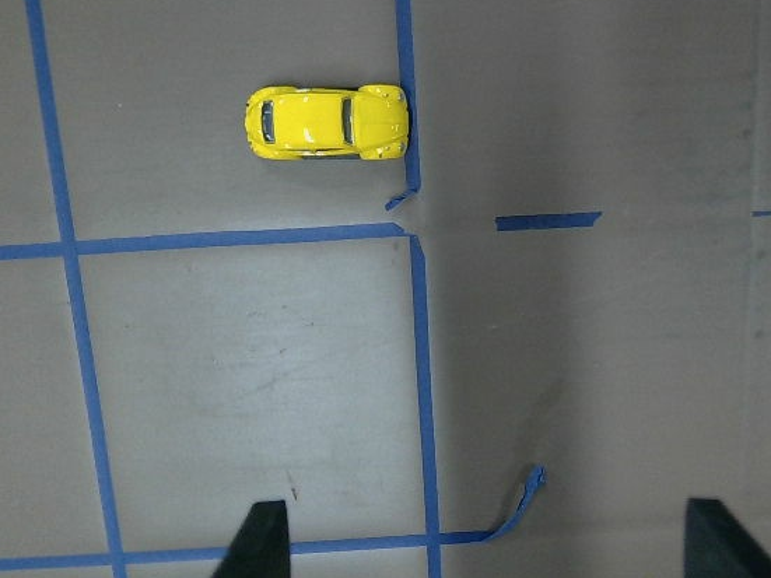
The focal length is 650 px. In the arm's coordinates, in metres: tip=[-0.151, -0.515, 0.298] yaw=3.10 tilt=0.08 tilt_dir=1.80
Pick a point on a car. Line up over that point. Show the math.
Car: at (291, 123)
Spot straight below the gripper: (448, 274)
Error right in the image: about -0.098 m
Error up in the image: about 0.105 m
Image right, in the arm's axes = (cos(yaw), sin(yaw)) = (cos(3.10), sin(3.10)) = (-0.999, 0.042)
Image up, in the arm's axes = (-sin(yaw), cos(yaw)) = (-0.042, -0.999)
Move = error right * image right + error up * image up = -0.098 * (-0.999, 0.042) + 0.105 * (-0.042, -0.999) = (0.093, -0.109) m
Target = tip + move = (-0.151, -0.515) + (0.093, -0.109) = (-0.058, -0.624) m
Distance to move = sqrt(0.093^2 + (-0.109)^2) = 0.143 m
Lined up before the move (within 0.02 m)? 0.143 >= 0.02, so no
